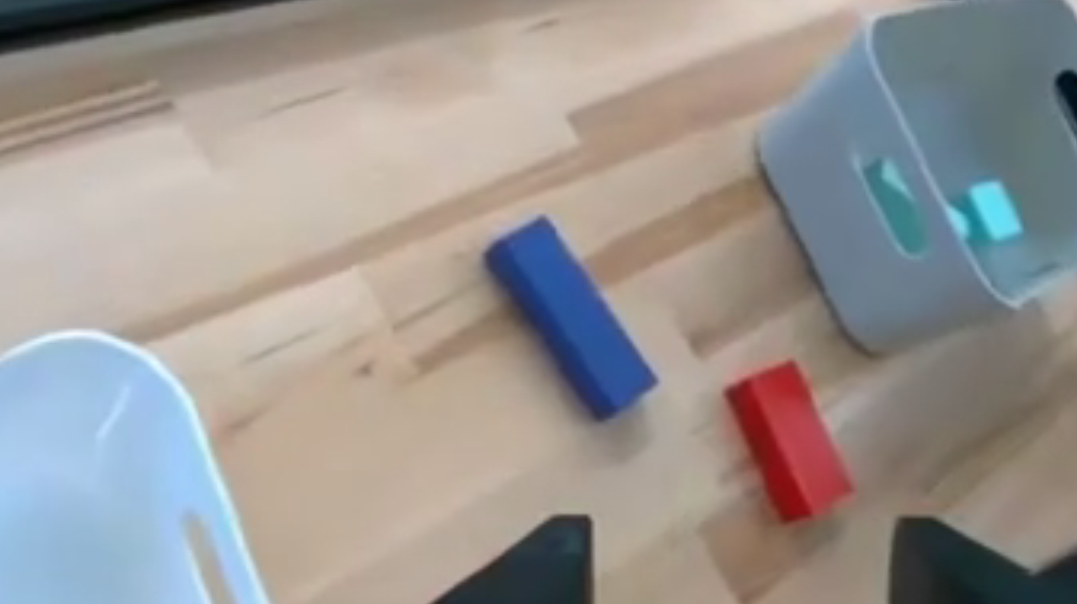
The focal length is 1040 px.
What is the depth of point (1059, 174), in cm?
56.2
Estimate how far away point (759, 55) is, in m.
0.51
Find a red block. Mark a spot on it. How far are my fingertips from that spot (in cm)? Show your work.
Where the fingertips would meet: at (761, 571), depth ≈ 11.0 cm
Red block: at (781, 426), depth ≈ 41.7 cm
Ahead = object depth − fingertip depth = 41.7 − 11.0 = 30.7 cm
Right of the fingertips ≈ 3.6 cm
Down from the fingertips ≈ -0.4 cm
Total distance = √(ahead² + right² + down²) = √(30.7² + 3.6² + (-0.4)²) = 30.9 cm
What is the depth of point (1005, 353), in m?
0.55
